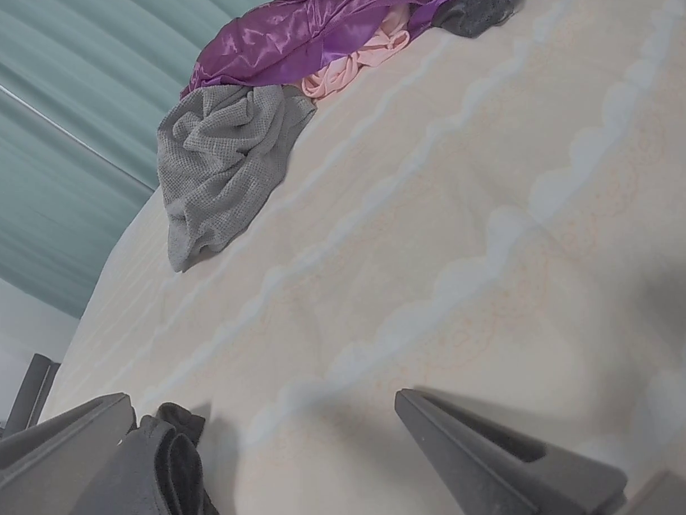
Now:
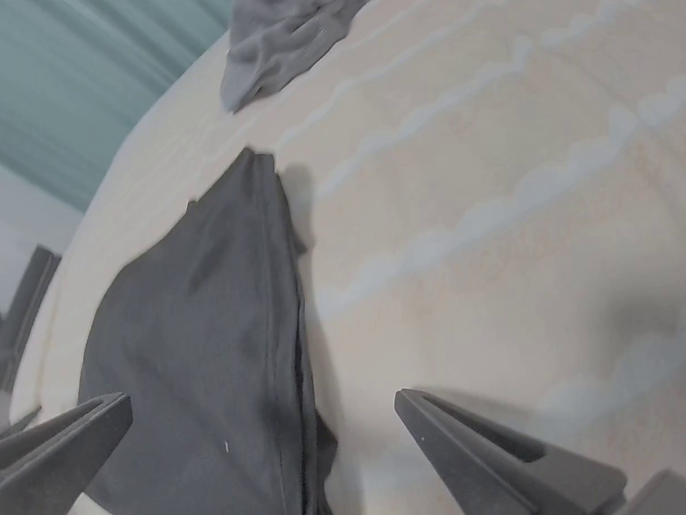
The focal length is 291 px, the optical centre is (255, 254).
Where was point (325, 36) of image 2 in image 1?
[258, 186]
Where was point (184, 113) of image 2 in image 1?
[150, 244]
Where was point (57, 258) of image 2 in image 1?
[55, 366]
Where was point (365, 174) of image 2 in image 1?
[286, 441]
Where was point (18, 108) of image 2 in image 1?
[8, 220]
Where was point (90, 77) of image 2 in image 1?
[74, 190]
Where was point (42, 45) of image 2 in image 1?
[25, 160]
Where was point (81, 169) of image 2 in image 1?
[73, 278]
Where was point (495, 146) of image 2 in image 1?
hidden
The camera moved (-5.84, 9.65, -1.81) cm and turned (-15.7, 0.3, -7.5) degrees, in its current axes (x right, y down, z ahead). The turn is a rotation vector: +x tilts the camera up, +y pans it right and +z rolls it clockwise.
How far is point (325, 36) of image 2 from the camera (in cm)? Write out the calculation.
Same point in image 1: (258, 186)
Lens distortion: too large to triangulate
Depth ~ 25.3 cm
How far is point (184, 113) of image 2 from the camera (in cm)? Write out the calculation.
Same point in image 1: (150, 244)
Lens distortion: too large to triangulate
Depth ~ 60.5 cm
